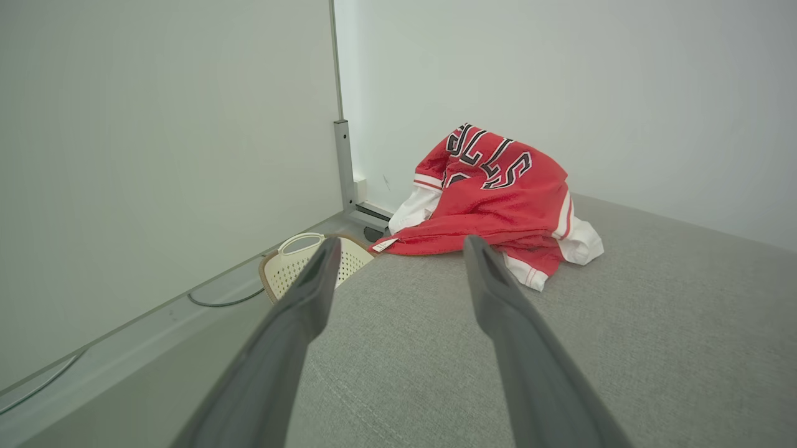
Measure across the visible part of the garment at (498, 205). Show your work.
Physical span ≈ 23.2 cm
Endpoints: (414, 185), (593, 229)
Span in pixels = √((593 - 414)² + (229 - 185)²) = 184 px
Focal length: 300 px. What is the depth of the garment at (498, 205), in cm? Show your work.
Distance = focal length × physical span / span in pixels = 300 × 23.2 / 184 = 37.8 cm
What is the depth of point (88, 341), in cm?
57.2
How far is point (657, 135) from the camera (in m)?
0.542
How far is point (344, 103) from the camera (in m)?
1.003
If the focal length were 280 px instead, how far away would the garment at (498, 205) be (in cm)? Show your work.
Distance = focal length × physical span / span in pixels = 280 × 23.2 / 184 = 35.3 cm
